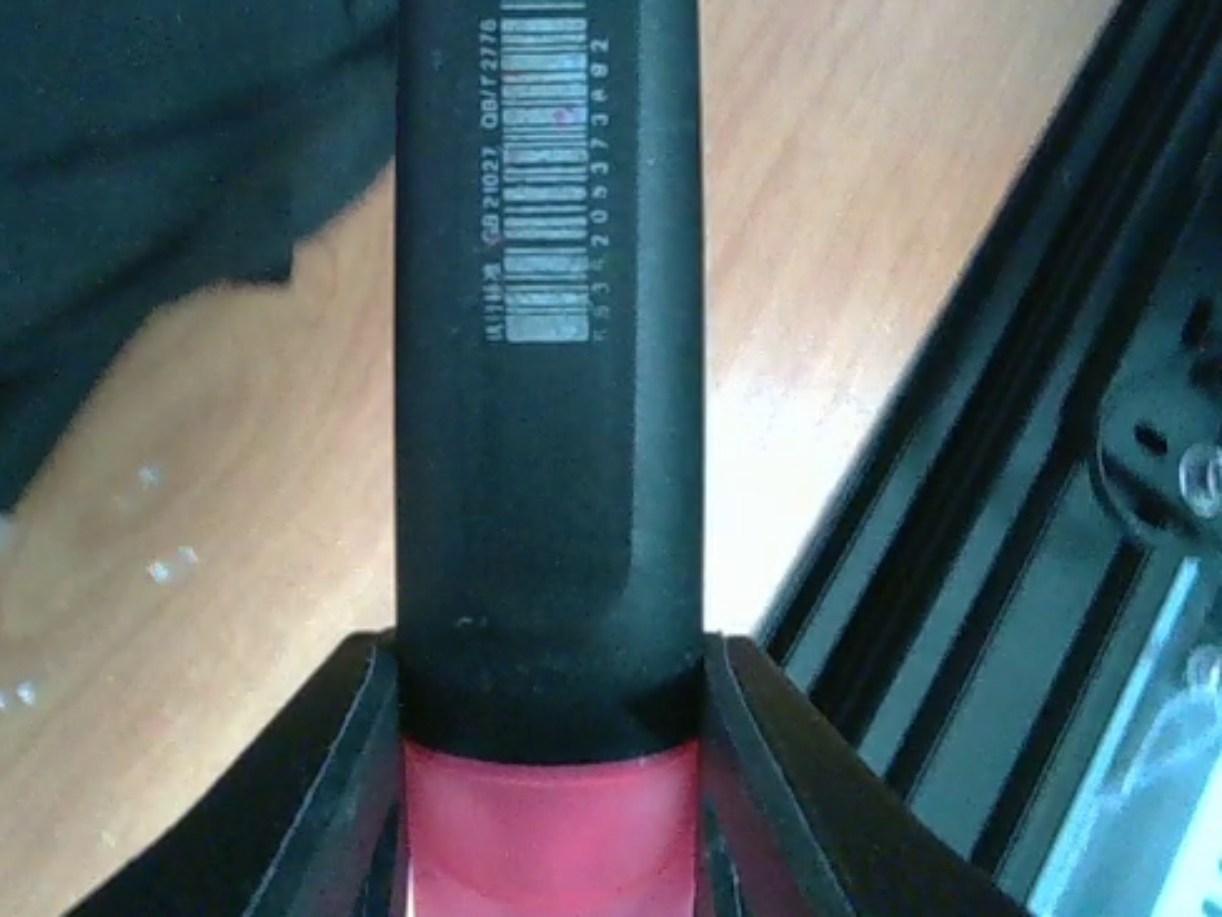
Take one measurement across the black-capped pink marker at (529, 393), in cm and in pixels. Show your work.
Actual span ~ 2.7 cm
Endpoints: (395, 394), (701, 392)
Apparent span = sqrt((701 - 395)**2 + (394 - 392)**2) = 306 px
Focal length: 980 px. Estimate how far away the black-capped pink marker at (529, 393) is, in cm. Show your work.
Depth = focal length * actual span / apparent span = 980 * 2.7 / 306 = 8.6 cm
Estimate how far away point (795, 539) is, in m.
0.230
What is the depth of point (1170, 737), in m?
0.243
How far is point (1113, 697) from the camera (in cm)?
24.2
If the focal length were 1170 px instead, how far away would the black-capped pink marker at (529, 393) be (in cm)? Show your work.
Depth = focal length * actual span / apparent span = 1170 * 2.7 / 306 = 10.3 cm
